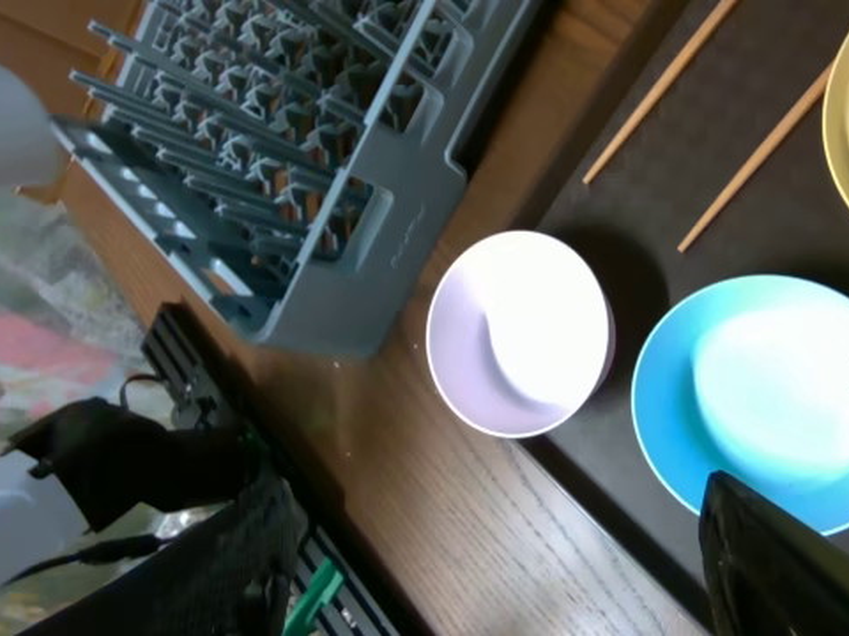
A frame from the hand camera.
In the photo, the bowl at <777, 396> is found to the right of the gripper.
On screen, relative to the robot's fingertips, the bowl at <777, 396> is higher.
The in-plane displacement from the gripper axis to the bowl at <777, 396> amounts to 5.9 inches right and 3.5 inches down.
